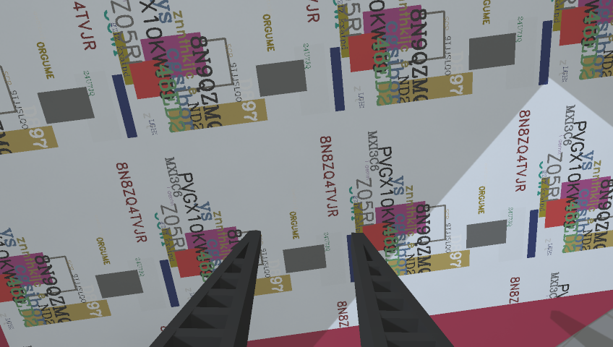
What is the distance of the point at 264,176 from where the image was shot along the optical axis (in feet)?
0.784

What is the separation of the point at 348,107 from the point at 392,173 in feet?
0.121

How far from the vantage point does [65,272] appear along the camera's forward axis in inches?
9.85

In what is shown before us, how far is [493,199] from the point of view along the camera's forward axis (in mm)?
253

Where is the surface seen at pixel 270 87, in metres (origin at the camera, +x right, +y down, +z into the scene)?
(-0.014, -0.035, 0.223)

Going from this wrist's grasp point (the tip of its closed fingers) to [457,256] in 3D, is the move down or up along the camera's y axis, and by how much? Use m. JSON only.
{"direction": "down", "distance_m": 0.022}

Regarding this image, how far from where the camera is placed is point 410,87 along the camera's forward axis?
8.98 inches

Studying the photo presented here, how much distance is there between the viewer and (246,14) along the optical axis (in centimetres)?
21.1

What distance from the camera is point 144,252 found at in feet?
0.818

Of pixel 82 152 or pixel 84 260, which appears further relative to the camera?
pixel 84 260

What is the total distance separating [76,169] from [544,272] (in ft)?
0.726

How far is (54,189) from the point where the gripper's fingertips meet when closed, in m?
0.135

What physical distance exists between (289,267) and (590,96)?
0.152 m

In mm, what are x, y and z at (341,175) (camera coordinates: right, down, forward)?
(15, 1, 242)

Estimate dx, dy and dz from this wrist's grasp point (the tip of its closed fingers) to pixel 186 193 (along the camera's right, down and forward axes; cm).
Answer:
(-5.2, -0.9, 8.9)

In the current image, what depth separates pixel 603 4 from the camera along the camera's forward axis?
221 millimetres

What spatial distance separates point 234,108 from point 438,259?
0.120 metres

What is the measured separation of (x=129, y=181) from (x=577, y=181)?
0.652 ft

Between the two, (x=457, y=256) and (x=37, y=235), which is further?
(x=457, y=256)

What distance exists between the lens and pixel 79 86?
21.7cm

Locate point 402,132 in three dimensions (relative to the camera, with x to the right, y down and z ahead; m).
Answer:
(0.041, -0.017, 0.236)

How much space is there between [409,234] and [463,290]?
4.4 centimetres

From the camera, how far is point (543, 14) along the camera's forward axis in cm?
22.0

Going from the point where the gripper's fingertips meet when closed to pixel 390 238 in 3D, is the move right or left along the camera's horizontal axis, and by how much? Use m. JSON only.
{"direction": "right", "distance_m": 0.039}
